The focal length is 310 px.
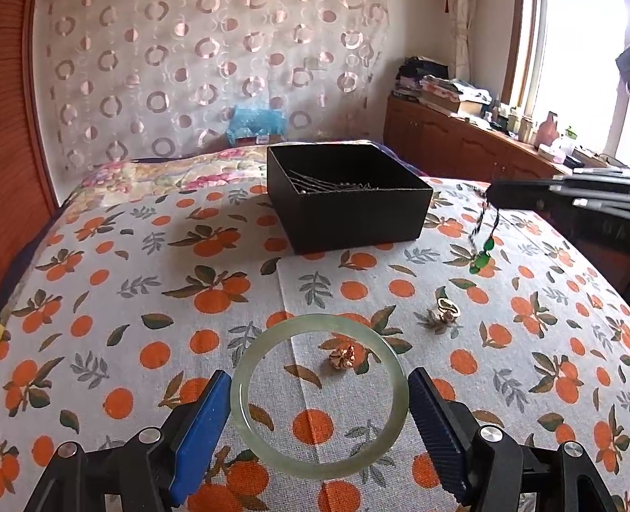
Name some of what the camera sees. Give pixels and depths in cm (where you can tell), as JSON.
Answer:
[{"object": "gold ring", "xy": [446, 309]}, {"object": "pale green jade bangle", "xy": [241, 429]}, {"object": "wooden cabinet", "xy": [461, 139], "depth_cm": 153.2}, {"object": "orange-print cloth", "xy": [121, 265], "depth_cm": 23.7}, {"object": "black open box", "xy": [346, 195], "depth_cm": 23.7}]

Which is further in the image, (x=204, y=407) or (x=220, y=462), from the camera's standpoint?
(x=220, y=462)

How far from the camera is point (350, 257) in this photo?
26.3cm

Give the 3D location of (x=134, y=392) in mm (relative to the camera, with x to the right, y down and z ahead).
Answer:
(-108, 77, 146)

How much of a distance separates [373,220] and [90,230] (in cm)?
30.9

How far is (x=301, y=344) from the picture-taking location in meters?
0.187

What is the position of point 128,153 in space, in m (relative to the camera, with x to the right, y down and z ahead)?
(-1.243, -0.728, 1.718)

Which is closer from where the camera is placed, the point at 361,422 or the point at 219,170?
the point at 361,422

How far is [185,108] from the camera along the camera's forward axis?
67.31 inches

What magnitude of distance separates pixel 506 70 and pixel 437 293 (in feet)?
6.880

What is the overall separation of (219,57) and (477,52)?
1.731 meters

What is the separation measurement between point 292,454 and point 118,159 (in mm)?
2197

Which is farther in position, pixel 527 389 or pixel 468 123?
pixel 468 123

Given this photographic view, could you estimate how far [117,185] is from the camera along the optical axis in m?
1.027

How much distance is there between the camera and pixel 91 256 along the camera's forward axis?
0.246 metres

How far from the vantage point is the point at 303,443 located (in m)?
0.135

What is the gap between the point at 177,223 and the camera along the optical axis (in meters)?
0.294

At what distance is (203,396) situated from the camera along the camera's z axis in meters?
0.089
